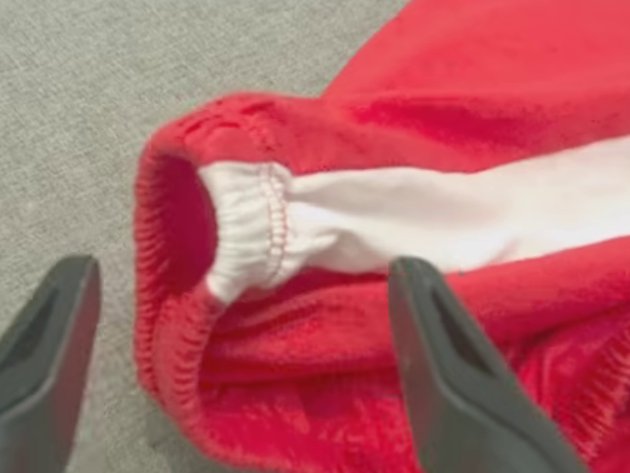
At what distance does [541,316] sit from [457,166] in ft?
0.13

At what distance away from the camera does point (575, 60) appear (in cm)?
21.9

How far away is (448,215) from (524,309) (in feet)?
0.08

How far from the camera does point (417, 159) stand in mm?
167

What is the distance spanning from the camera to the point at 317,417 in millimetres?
156

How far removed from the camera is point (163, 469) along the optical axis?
158mm

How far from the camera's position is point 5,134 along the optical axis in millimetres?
214

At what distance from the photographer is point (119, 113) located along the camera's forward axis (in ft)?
0.74

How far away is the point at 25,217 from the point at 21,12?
0.10 m

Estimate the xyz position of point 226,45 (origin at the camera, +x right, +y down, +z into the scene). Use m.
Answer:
(-0.032, -0.068, 0.257)

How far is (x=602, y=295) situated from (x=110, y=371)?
112 millimetres

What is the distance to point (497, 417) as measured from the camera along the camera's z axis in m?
0.08

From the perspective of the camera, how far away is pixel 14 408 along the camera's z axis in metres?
0.07

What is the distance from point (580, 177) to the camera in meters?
0.19

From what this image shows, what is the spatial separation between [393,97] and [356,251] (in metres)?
0.05

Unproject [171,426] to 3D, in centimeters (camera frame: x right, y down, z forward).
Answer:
(-3.3, 4.4, 16.4)

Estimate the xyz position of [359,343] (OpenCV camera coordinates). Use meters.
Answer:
(0.009, 0.021, 0.146)
